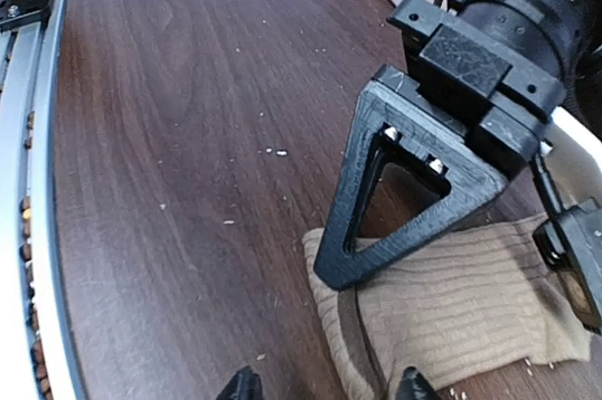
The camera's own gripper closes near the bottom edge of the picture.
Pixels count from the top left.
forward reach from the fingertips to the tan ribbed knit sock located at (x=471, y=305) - 6.8 centimeters.
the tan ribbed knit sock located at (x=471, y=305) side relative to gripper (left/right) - Right.
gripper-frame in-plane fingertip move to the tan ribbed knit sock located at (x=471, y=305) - Right: 7.0 centimeters; down: 3.5 centimeters.
